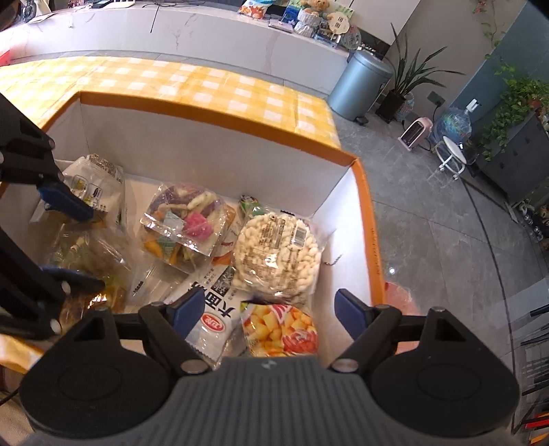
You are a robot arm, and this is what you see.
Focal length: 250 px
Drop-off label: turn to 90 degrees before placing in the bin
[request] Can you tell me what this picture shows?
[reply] A black gripper reaches over an open box of packaged snacks on a checked tablecloth, with a grey tiled floor and some plants in the background.
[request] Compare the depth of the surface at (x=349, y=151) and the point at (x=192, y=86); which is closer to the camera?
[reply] the point at (x=192, y=86)
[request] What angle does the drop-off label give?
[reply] 90 degrees
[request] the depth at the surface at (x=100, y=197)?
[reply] ~7.6 in
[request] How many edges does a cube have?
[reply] A cube has 12 edges.
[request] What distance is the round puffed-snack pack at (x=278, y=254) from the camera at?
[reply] ~9.2 in
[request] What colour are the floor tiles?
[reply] Dark grey
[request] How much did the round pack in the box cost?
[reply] I can't tell its price from the photo.
